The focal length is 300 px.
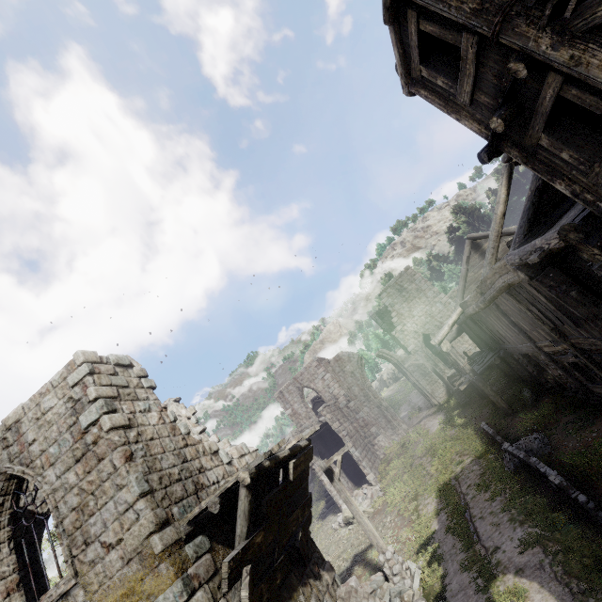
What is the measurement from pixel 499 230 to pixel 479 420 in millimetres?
11443

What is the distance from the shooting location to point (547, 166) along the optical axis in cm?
561

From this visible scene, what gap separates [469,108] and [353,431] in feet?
82.4

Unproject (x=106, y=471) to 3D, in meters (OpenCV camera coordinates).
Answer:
(-4.35, 3.83, 6.75)

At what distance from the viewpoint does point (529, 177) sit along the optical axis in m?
67.1

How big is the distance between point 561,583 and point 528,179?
80.3 metres

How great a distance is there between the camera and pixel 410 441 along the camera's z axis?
2261 centimetres

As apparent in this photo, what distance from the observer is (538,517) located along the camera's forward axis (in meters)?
8.43

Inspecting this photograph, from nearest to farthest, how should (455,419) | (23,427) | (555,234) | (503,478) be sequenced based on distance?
(555,234) → (23,427) → (503,478) → (455,419)

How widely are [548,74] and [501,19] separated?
106cm

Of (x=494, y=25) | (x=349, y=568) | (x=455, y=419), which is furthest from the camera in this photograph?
(x=455, y=419)

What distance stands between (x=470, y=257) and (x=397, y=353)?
4830 centimetres

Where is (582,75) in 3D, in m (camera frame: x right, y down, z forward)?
(3.68, -2.94, 3.93)

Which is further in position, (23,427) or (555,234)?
(23,427)

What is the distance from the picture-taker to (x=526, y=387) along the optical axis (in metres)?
15.8

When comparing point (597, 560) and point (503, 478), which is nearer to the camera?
point (597, 560)

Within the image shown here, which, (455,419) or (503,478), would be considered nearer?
(503,478)

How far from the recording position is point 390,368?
72.7 metres

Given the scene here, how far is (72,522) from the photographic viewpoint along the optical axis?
6.63 metres

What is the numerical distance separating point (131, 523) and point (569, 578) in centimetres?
946

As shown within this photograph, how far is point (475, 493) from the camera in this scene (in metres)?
11.9

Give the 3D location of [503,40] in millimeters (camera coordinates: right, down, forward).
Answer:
(2991, -3838, 4441)

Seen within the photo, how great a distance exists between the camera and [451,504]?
1241 centimetres
